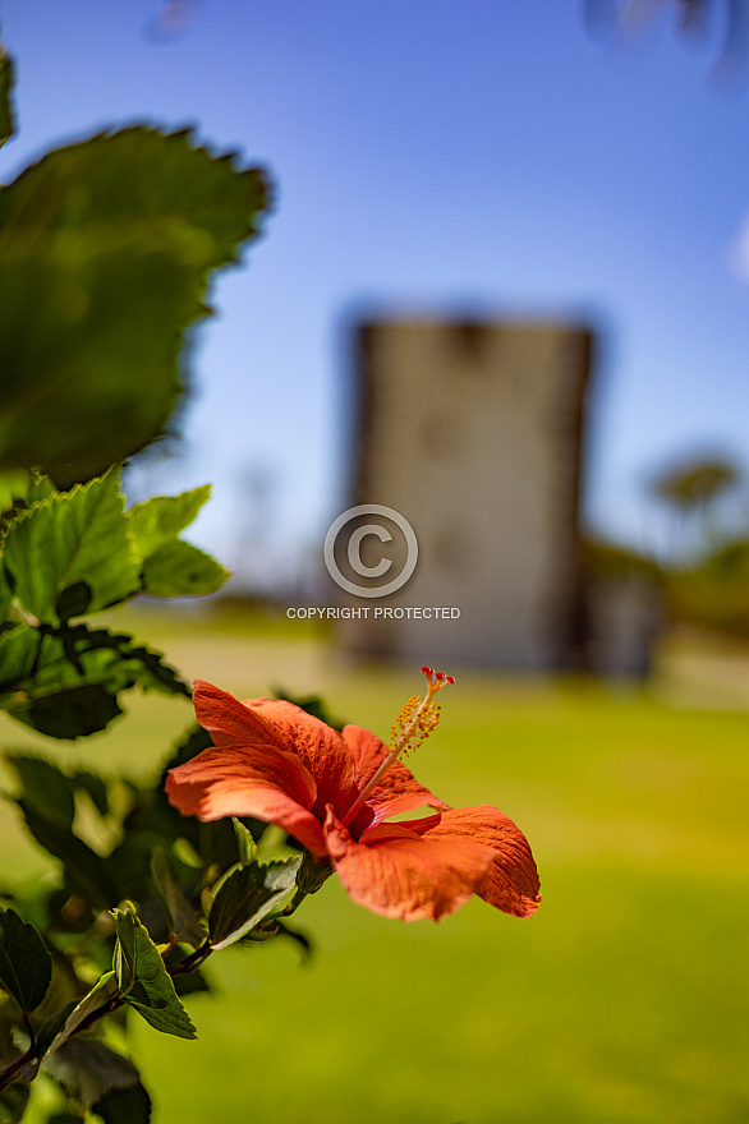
Q1. How far would I have to move to get from the flower stamen located at (407,732) to the hibiscus petal located at (407,870) in a straight line, in inches?
A1. 3.2 inches.

Q2. What's the depth to the green leaf located at (147,977), in inches?
A2. 15.4 inches.

Q3. wondering how long the red hibiscus flower is
I need it in inches.
A3. 4.8 inches.

